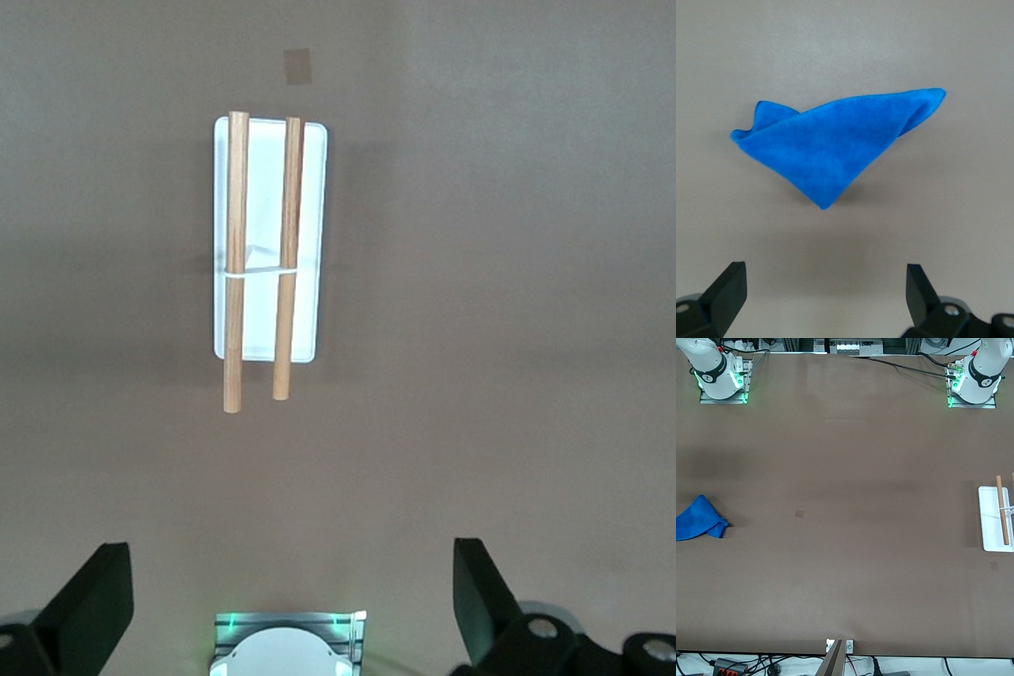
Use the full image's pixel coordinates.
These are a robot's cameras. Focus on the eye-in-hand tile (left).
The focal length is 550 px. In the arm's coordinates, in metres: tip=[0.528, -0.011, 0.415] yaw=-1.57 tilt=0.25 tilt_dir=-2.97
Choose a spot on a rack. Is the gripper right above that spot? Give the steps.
Rack: pixel (265, 254)
Where the gripper would land: (299, 271)
Gap right in the picture ≈ -0.034 m
Gap up in the picture ≈ 0.018 m
Picture right, in the arm's axes = (cos(yaw), sin(yaw)) = (cos(-1.57), sin(-1.57)) = (0.001, -1.000)
Picture up, in the arm's axes = (-sin(yaw), cos(yaw)) = (1.000, 0.001)
Move = gap right * picture right + gap up * picture up = -0.034 * (0.001, -1.000) + 0.018 * (1.000, 0.001) = (0.018, 0.034) m
Target = tip + move = (0.528, -0.011) + (0.018, 0.034) = (0.546, 0.023) m
Distance to move = sqrt(0.018^2 + 0.034^2) = 0.038 m
Lined up (within 0.02 m)? 0.038 >= 0.02, so no
